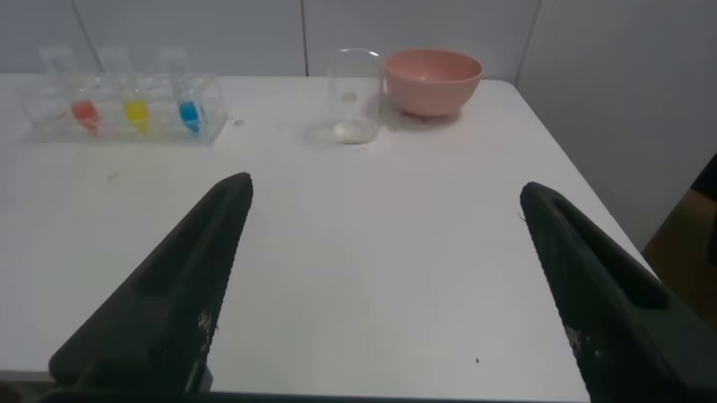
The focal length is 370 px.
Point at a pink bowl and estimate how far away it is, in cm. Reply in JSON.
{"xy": [446, 72], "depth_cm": 59.7}
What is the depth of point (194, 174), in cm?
45.4
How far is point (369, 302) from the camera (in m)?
0.31
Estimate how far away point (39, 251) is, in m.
0.36
